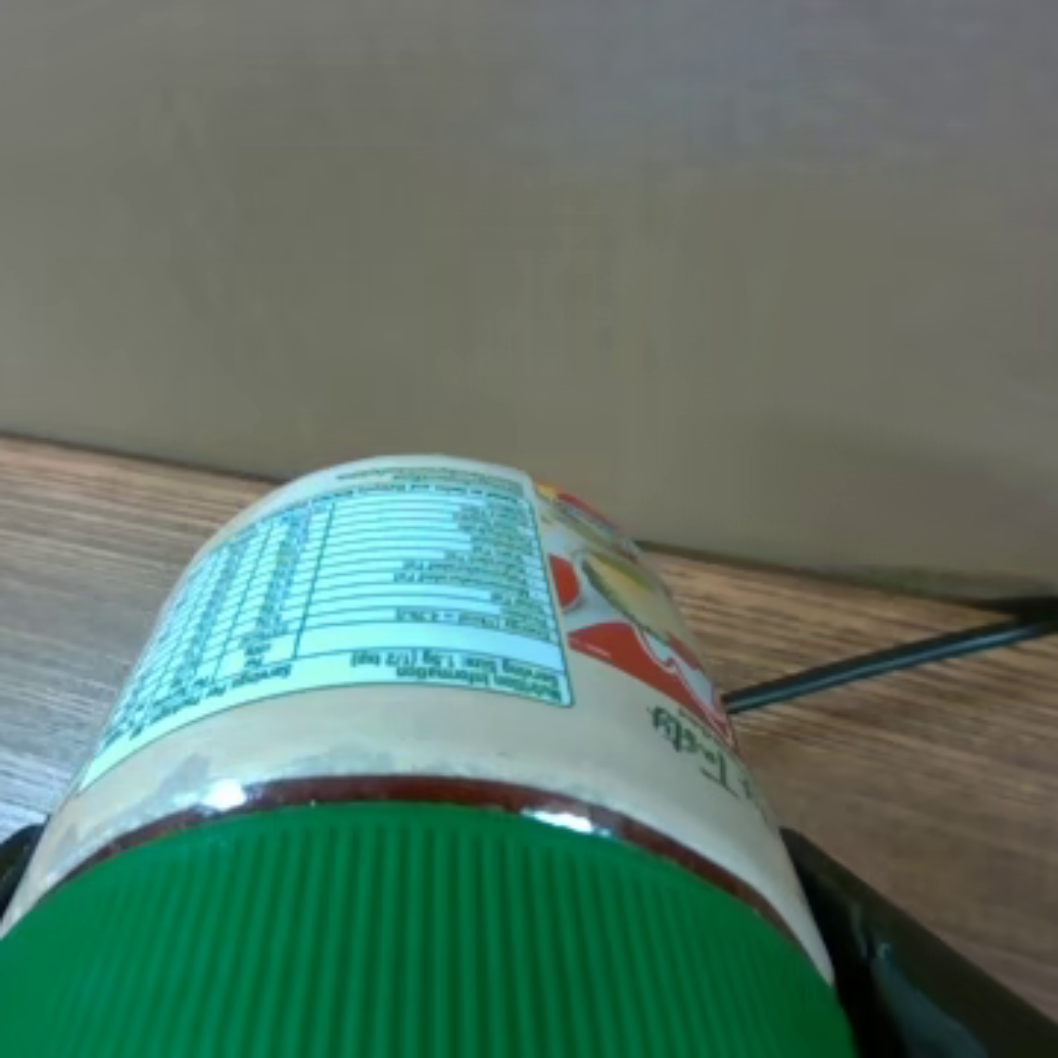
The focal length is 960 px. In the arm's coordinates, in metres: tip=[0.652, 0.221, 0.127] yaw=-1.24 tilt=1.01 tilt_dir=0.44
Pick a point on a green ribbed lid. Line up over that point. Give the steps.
Green ribbed lid: pixel (401, 930)
Where the gripper would land: (412, 876)
Error right in the image ~ 0.006 m
Error up in the image ~ -0.011 m
Image right, in the arm's axes = (cos(yaw), sin(yaw)) = (cos(-1.24), sin(-1.24)) = (0.325, -0.946)
Image up, in the arm's axes = (-sin(yaw), cos(yaw)) = (0.946, 0.325)
Move = error right * image right + error up * image up = 0.006 * (0.325, -0.946) + (-0.011) * (0.946, 0.325) = (-0.008, -0.009) m
Goal = tip + move = (0.652, 0.221) + (-0.008, -0.009) = (0.644, 0.212) m
Distance to move = sqrt((-0.008)**2 + (-0.009)**2) = 0.012 m
Lined up already (within 0.02 m)? 0.012 < 0.02, so yes
